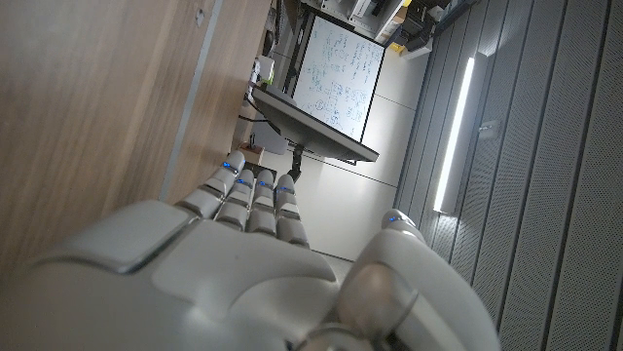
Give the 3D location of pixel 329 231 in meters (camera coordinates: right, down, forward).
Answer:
(0.243, 0.512, 2.354)

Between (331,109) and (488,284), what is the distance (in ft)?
5.412

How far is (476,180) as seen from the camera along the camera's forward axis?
153.8 cm

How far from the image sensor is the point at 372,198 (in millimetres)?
2410

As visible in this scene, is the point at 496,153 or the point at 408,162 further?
the point at 408,162

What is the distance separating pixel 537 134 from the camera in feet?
4.025

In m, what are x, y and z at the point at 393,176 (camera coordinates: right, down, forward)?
(0.978, -0.040, 2.437)

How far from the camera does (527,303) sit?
3.631ft

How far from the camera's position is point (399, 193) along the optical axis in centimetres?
238.6

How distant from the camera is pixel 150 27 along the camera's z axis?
0.517ft

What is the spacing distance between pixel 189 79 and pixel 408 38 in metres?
2.520

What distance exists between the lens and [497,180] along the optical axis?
1.392 m

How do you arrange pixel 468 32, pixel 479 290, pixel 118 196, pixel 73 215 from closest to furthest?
pixel 73 215
pixel 118 196
pixel 479 290
pixel 468 32

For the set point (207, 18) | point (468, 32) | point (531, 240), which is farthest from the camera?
point (468, 32)

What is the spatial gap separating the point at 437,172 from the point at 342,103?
1.035 metres

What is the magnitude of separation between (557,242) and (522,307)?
0.354m

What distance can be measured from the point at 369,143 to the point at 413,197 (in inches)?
27.14

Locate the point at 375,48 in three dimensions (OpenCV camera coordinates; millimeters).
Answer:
(649, -1169, 2061)

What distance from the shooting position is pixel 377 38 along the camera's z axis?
210.8 cm

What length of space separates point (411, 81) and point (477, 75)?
2.709ft

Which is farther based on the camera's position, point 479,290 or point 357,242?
point 357,242

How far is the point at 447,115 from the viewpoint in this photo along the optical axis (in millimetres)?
1952

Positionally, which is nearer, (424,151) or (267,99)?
(267,99)
